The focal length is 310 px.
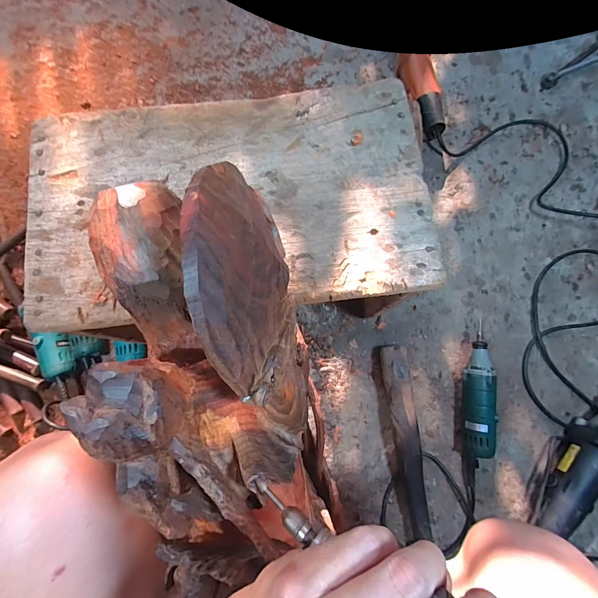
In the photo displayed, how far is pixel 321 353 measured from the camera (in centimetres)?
59.6

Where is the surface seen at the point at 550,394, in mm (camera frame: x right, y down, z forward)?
(471, 179, 584)

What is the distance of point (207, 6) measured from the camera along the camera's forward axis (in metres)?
0.74

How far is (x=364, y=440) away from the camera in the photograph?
22.98 inches

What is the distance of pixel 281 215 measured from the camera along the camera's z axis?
325mm

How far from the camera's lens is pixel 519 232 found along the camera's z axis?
622mm

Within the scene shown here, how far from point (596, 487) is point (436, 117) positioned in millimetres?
702

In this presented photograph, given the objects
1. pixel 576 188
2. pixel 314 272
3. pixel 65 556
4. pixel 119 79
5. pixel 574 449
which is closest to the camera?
pixel 65 556

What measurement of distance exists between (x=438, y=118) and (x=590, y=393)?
1.945ft

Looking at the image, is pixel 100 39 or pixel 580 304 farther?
pixel 100 39

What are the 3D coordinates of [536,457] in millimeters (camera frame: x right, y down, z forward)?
(439, 294, 578)

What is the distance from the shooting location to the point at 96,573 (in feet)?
0.72

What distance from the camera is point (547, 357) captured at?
23.18 inches

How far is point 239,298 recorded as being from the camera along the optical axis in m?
0.16

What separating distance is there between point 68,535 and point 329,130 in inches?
16.37

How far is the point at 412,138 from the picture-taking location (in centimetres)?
33.7

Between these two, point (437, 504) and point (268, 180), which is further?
point (437, 504)

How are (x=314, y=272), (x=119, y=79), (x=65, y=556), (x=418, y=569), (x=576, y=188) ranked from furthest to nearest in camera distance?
(x=119, y=79), (x=576, y=188), (x=314, y=272), (x=65, y=556), (x=418, y=569)

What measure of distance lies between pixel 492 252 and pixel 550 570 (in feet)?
1.78

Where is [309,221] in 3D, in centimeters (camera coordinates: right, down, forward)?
(1.1, -8.1, 32.4)

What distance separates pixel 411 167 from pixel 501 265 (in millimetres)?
404

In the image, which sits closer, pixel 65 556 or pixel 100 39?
pixel 65 556

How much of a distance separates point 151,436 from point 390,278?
24.4 cm
